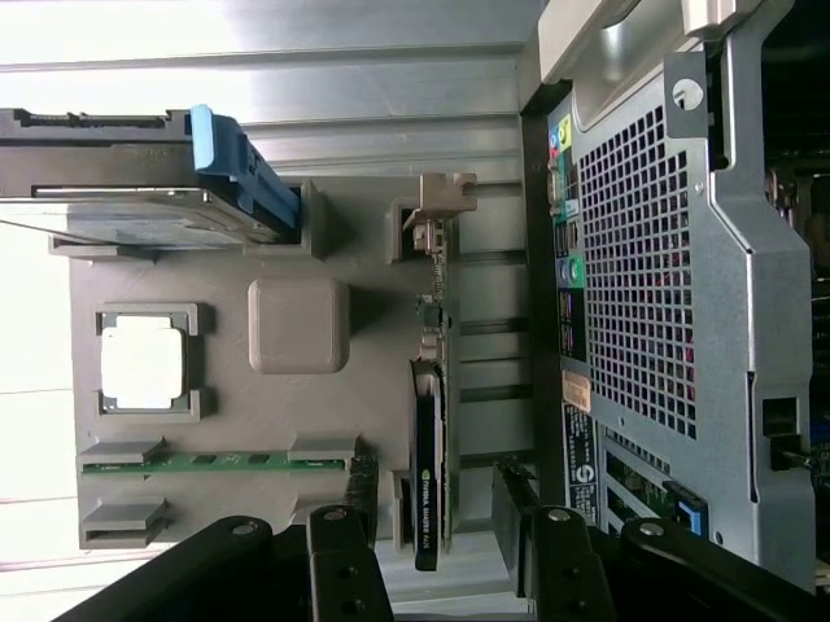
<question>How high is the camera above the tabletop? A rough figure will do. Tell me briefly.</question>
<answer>It's 294 mm up.</answer>
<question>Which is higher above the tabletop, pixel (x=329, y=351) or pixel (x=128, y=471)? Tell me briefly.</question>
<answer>It's pixel (x=329, y=351).</answer>
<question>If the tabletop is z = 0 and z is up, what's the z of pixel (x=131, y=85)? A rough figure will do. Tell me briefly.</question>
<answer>Its height is 0 mm.</answer>
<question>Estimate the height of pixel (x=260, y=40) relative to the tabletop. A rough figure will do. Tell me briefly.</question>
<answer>Its height is 0 mm.</answer>
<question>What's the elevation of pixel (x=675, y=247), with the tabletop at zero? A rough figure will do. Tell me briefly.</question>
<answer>Its height is 131 mm.</answer>
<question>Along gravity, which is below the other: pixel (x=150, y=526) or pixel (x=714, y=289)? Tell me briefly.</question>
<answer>It's pixel (x=150, y=526).</answer>
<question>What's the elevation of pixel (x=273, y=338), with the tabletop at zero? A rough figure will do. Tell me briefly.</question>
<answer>Its height is 141 mm.</answer>
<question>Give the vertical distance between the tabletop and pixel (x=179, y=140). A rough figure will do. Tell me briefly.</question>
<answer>It's 153 mm up.</answer>
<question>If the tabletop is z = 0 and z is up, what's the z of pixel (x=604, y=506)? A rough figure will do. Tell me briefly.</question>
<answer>Its height is 17 mm.</answer>
